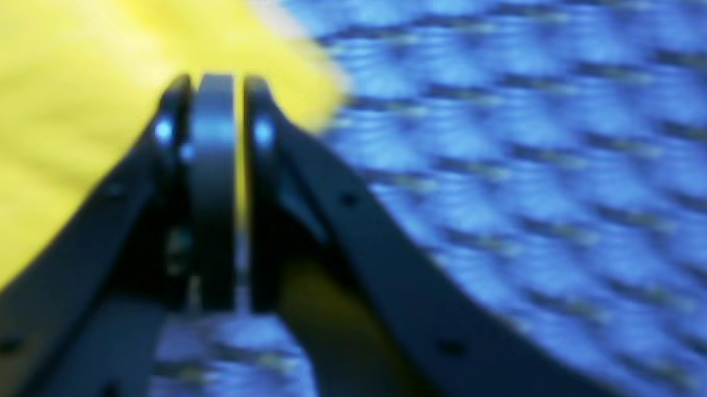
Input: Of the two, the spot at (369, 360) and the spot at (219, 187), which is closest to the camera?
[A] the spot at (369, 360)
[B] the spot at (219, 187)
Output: A
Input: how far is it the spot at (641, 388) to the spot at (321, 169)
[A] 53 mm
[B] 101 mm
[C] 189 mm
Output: C
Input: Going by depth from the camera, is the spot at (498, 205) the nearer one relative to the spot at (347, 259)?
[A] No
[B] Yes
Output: A
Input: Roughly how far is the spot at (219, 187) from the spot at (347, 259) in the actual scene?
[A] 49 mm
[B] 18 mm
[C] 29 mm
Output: C
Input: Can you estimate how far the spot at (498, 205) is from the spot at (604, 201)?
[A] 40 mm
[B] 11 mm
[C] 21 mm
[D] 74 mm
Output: A
